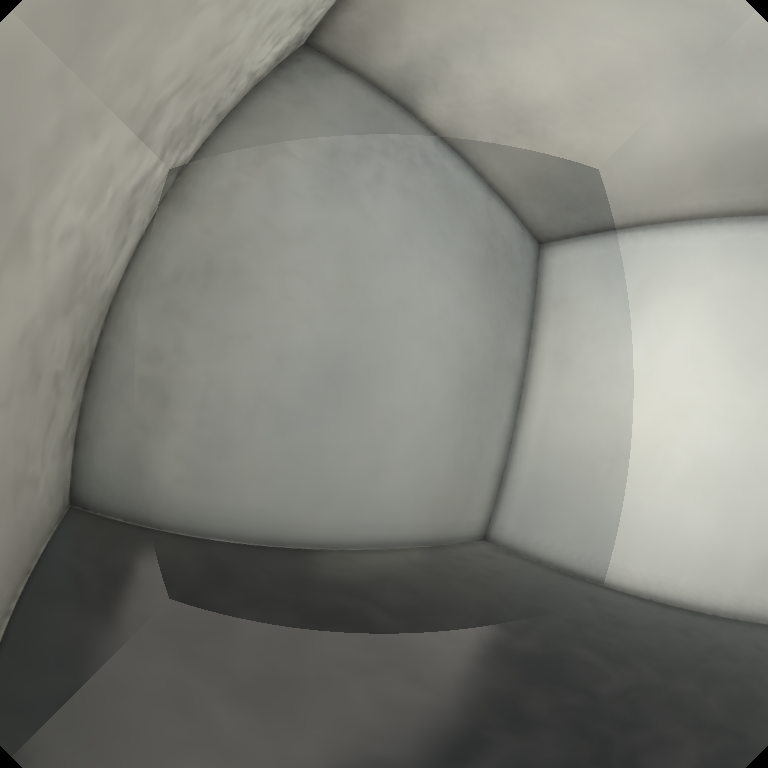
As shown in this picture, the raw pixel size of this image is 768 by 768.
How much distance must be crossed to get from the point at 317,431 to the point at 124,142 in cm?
29.2

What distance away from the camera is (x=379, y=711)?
0.341ft

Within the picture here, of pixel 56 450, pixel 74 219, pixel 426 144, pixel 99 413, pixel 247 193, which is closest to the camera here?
pixel 74 219

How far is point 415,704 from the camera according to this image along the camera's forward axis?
113 millimetres

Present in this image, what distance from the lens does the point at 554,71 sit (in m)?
0.220

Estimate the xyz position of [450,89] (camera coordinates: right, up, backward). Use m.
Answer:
(0.095, 0.420, -0.308)

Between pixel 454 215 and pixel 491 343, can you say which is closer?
pixel 454 215

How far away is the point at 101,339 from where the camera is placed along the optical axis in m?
0.189

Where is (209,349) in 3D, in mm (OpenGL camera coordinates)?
(-154, 30, -250)

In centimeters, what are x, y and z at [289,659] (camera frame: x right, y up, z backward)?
(-5.6, -16.3, -13.2)

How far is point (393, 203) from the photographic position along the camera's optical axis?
0.360m

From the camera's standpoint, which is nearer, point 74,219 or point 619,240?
point 74,219

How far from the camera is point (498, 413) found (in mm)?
507

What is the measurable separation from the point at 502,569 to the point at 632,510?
0.209 m

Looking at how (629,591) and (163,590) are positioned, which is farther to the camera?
(629,591)

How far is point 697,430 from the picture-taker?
0.285 m

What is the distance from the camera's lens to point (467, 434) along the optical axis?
1.507ft

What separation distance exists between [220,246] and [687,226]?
2.324 feet

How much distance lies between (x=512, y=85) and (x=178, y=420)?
1.840 feet

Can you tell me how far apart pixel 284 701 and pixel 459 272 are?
0.494 metres

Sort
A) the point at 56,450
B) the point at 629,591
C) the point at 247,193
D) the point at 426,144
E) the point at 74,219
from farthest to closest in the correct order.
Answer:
the point at 426,144, the point at 629,591, the point at 247,193, the point at 56,450, the point at 74,219

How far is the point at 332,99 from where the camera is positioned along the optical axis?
0.294m

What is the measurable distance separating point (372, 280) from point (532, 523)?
17.56 inches
